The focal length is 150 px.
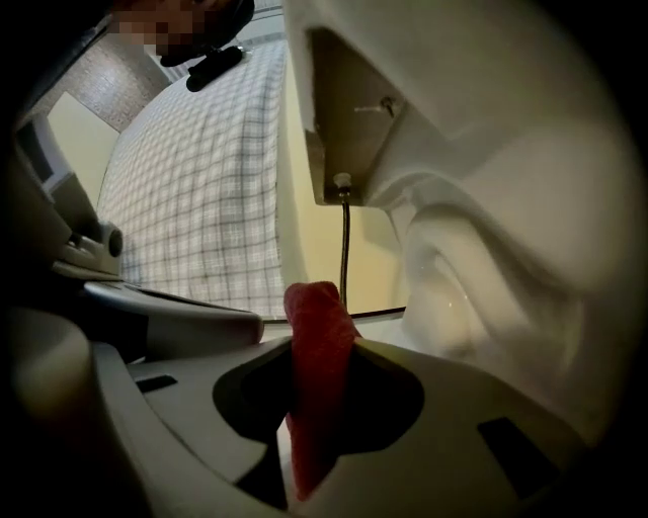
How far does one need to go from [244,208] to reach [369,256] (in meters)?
0.400

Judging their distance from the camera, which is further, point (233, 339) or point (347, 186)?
point (347, 186)

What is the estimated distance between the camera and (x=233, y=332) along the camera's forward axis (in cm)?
8.9

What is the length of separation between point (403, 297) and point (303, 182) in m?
0.442

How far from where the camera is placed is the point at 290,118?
0.445m

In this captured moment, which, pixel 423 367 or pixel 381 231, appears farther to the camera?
pixel 381 231

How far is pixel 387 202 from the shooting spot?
11.40 inches

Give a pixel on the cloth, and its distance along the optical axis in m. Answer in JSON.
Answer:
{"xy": [320, 364], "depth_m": 0.078}

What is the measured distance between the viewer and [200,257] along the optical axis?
40.5 cm

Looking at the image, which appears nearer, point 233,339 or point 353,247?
point 233,339

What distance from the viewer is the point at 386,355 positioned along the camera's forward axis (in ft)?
0.217

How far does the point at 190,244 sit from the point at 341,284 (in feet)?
1.628

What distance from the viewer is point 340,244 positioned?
413 mm

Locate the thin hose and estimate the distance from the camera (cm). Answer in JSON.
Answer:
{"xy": [344, 253], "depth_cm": 28.6}

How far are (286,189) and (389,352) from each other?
46.4cm

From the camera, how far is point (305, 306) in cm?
9.7

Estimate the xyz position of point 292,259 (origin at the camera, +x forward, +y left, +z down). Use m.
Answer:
(0.418, 0.087, 0.005)

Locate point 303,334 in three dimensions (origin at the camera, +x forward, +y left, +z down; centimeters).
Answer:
(8.7, 1.2, 4.7)

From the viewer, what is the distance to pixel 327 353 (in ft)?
0.266
